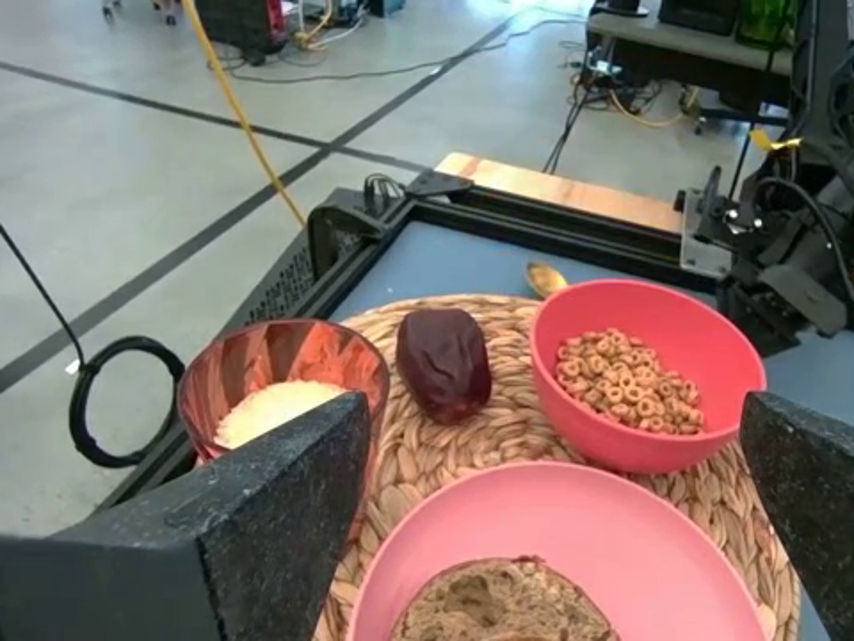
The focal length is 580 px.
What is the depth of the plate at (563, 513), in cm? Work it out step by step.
Physical span ≈ 17.9 cm
Opposite edges: (379, 551), (717, 551)
Apparent span = 717 - 379 = 338 px
Distance = focal length · physical span / apparent span = 580 · 17.9 / 338 = 30.7 cm
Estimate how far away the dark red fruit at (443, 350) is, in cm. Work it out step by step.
Physical span ≈ 7.4 cm
Opposite edges: (443, 310), (443, 422)
Apparent span = 422 - 310 = 112 px
Distance = focal length · physical span / apparent span = 580 · 7.4 / 112 = 38.3 cm
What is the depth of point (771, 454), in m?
0.097
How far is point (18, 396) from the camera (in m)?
1.394
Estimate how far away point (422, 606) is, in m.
0.275
